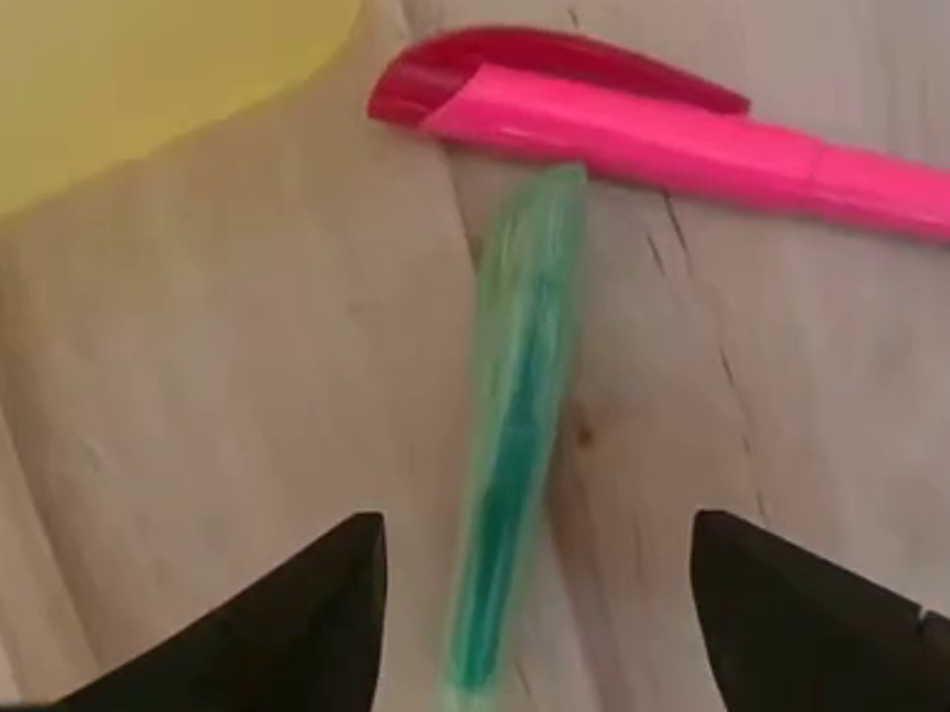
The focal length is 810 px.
[request] Getting the green marker at x=512, y=432 to the pink marker at x=814, y=172 means moving it which way on screen, right or left?
[reply] Right.
[request] If the green marker at x=512, y=432 is your reference, is the pink marker at x=814, y=172 up or down in this image?
[reply] Up.
[request] Advancing 10 mm: do the gripper fingertips pass the pink marker at x=814, y=172? Yes or no?
[reply] No.
